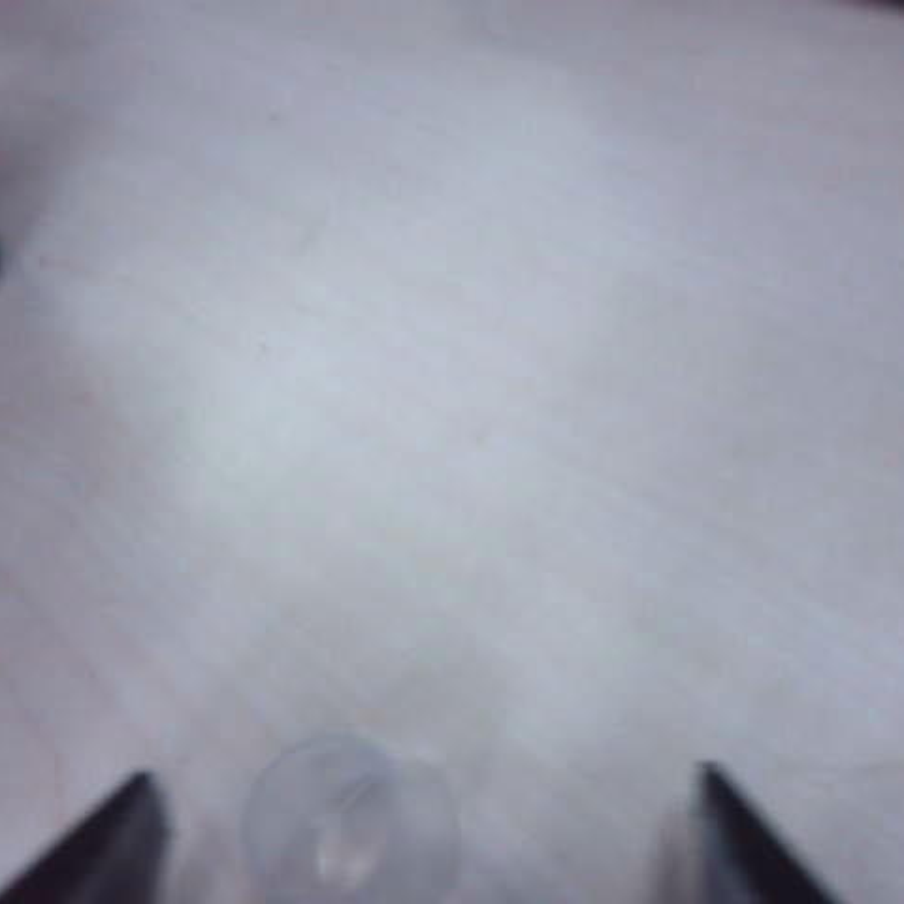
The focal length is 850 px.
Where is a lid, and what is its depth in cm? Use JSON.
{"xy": [351, 837], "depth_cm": 12.4}
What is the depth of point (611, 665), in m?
0.128
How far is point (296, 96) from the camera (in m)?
0.211
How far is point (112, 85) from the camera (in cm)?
22.8
